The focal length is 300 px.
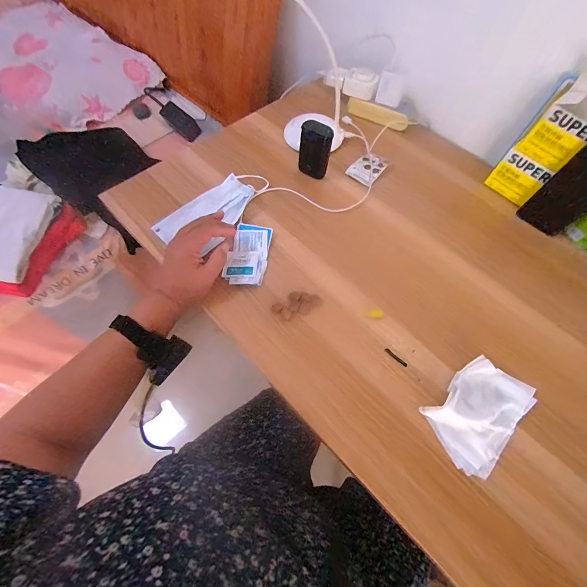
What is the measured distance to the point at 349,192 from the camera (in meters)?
0.54

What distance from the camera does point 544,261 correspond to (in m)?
0.51

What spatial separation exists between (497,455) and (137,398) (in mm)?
455

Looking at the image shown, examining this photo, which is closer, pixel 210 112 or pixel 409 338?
pixel 409 338

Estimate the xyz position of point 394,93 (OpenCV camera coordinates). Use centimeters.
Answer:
(19.9, -39.5, 59.3)

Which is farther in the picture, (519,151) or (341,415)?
(519,151)

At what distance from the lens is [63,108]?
86.9cm

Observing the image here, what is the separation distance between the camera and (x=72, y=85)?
3.006ft

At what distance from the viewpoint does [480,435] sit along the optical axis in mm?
362

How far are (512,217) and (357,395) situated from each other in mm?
433

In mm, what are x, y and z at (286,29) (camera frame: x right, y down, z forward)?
(-16, -636, 720)

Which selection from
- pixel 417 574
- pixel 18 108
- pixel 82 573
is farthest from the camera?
pixel 18 108

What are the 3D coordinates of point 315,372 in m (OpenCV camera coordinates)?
(0.029, 0.105, 0.397)

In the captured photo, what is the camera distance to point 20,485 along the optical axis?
0.23 meters

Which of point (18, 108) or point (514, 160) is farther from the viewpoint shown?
point (18, 108)

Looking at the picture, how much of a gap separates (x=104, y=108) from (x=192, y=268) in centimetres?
88.7

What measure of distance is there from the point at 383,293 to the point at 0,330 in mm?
830

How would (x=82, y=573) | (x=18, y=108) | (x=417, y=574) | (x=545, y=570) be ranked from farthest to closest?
1. (x=18, y=108)
2. (x=417, y=574)
3. (x=545, y=570)
4. (x=82, y=573)

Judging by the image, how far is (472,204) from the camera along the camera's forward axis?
55.6 cm

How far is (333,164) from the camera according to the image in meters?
0.57

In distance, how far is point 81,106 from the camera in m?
0.93

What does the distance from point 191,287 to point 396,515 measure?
358 millimetres

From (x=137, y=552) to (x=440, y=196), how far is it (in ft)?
2.07
